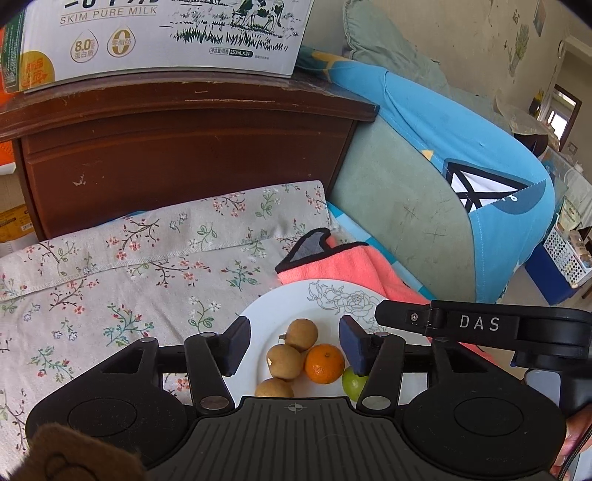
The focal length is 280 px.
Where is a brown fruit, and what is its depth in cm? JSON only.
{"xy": [300, 335], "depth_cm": 21.8}
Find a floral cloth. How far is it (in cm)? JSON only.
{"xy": [173, 273], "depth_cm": 26.4}
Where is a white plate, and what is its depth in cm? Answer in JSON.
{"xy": [321, 301], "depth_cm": 26.7}
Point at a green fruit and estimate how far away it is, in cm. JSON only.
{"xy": [352, 383], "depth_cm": 19.6}
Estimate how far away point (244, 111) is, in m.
0.273
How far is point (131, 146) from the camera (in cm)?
22.6
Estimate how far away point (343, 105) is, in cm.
32.8
